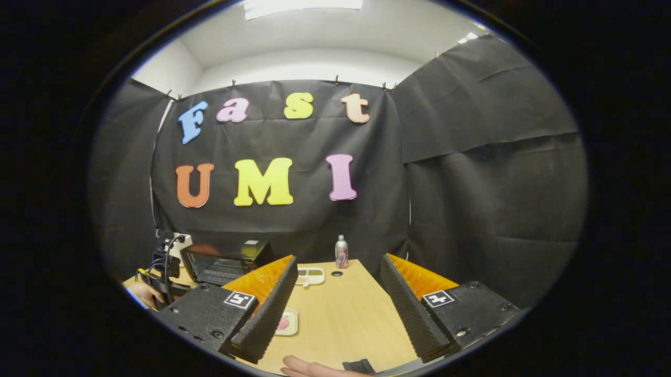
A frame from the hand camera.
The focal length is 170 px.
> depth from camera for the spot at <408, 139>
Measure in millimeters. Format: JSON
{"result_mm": 1099}
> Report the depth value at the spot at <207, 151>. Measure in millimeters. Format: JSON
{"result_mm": 846}
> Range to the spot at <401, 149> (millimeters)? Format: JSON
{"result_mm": 1171}
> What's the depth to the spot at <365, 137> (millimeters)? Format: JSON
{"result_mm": 1102}
